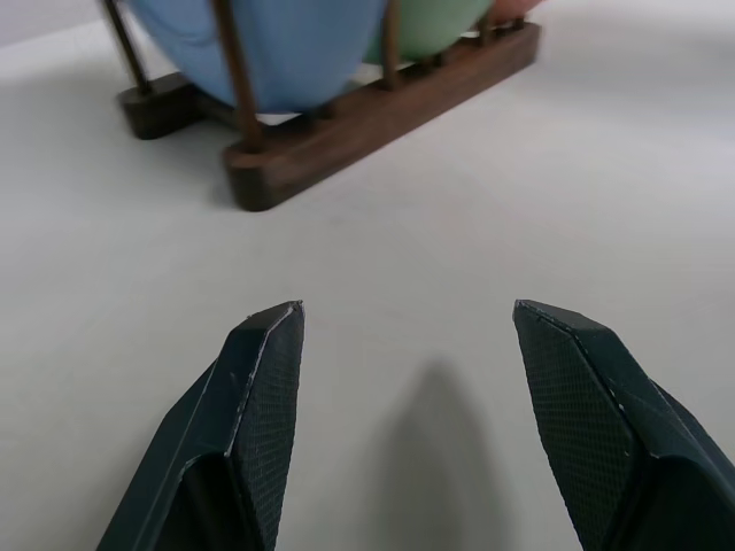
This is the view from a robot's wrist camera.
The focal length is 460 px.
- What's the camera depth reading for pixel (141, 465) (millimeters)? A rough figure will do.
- 60 millimetres
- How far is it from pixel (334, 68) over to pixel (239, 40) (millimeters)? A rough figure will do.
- 33 millimetres
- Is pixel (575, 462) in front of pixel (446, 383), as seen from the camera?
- yes
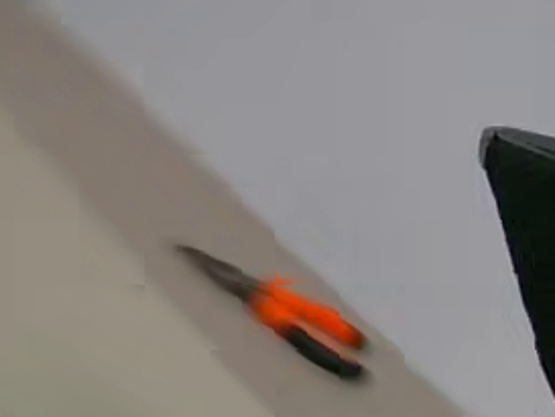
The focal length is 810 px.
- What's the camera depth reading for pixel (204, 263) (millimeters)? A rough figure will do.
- 587 millimetres
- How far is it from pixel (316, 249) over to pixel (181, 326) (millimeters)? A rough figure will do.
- 196 millimetres
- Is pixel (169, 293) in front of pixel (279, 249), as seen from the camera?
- yes
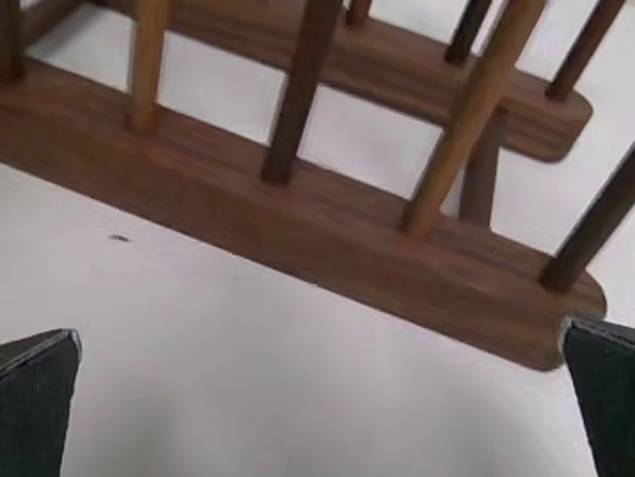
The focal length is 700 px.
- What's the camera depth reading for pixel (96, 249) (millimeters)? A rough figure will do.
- 167 millimetres
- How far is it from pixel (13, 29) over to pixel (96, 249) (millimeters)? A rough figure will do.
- 59 millimetres
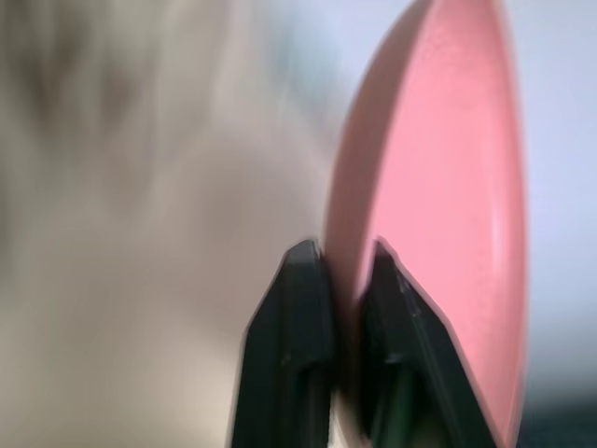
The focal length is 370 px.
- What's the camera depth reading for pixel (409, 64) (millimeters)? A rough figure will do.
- 77 millimetres
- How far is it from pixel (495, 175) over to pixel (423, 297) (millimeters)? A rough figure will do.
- 172 millimetres
